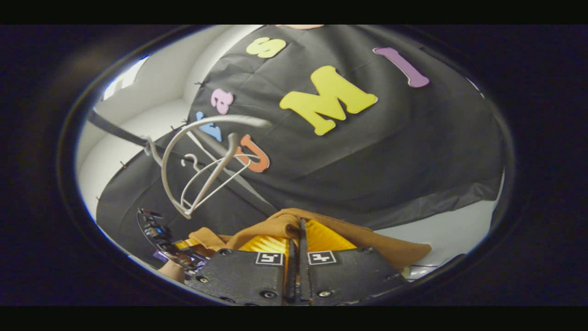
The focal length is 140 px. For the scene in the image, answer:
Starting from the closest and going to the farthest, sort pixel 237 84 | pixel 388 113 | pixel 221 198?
1. pixel 388 113
2. pixel 237 84
3. pixel 221 198

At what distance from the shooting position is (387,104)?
38.2 centimetres

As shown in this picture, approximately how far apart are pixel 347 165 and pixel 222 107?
874mm

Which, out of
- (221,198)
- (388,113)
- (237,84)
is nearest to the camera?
(388,113)

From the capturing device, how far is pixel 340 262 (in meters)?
0.061

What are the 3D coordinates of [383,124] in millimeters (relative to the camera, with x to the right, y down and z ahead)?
(395, -263, 472)

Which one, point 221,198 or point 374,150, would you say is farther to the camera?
point 221,198

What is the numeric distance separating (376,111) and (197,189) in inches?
51.30

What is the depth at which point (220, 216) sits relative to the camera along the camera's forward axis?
0.986 m

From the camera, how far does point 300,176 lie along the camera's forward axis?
93.7cm

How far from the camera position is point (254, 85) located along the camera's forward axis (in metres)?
0.575

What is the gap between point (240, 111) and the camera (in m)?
0.687

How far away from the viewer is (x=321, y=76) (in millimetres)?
417

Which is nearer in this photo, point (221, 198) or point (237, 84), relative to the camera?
point (237, 84)

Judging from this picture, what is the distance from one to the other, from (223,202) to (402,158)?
120.4 cm

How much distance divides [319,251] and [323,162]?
743 millimetres

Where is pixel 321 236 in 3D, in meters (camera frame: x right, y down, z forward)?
(0.022, 0.055, 0.102)

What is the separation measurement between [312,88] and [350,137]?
331mm

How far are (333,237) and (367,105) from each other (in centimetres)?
59.6

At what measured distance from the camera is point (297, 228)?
0.114 m

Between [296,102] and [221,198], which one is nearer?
[296,102]

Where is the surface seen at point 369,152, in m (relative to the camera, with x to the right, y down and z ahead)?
(0.383, -0.140, 0.622)

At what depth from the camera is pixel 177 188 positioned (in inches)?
35.73
